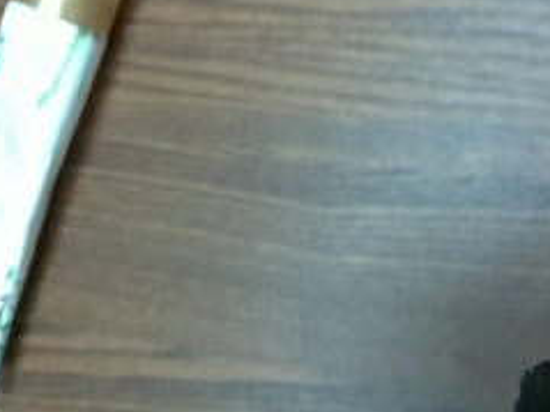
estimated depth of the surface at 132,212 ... 355 mm
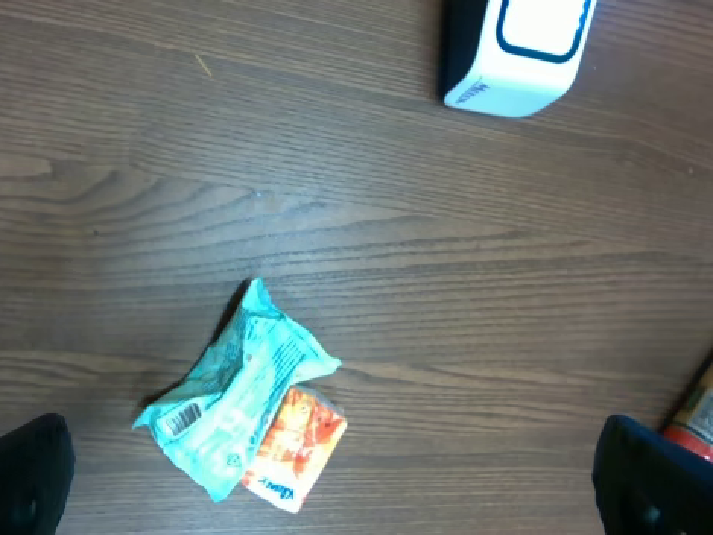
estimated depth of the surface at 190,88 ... 336 mm
